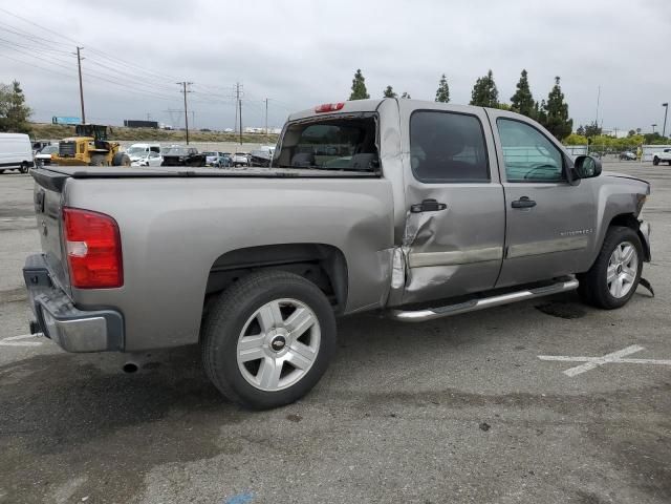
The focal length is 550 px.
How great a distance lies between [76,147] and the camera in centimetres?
2945

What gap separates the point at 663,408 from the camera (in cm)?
331

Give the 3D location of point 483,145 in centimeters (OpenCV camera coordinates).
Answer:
(109, -78, 404)

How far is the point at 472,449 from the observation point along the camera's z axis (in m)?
2.82

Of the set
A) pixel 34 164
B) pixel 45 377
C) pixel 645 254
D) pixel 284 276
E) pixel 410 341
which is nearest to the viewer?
pixel 284 276

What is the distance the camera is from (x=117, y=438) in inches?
115

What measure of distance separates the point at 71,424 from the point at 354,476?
1.63m

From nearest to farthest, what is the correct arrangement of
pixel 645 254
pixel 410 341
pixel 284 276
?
pixel 284 276 → pixel 410 341 → pixel 645 254

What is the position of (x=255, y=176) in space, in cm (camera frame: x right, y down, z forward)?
(-44, -41, 301)

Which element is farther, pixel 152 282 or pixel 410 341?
pixel 410 341

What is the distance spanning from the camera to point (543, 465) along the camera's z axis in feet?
8.80

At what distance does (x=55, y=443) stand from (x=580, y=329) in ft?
13.2

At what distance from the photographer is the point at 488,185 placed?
395cm

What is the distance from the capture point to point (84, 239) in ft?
8.32

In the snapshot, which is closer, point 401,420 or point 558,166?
point 401,420

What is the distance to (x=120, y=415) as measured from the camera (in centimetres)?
317

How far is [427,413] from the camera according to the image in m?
3.22

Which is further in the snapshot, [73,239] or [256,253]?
[256,253]

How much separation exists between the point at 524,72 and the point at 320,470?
5580 cm

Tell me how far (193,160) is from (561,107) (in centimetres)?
4003

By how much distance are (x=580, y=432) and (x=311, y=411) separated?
150 cm

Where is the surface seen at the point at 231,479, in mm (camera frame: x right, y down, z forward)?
(-486, 1058, 2562)

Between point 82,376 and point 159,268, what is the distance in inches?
61.1
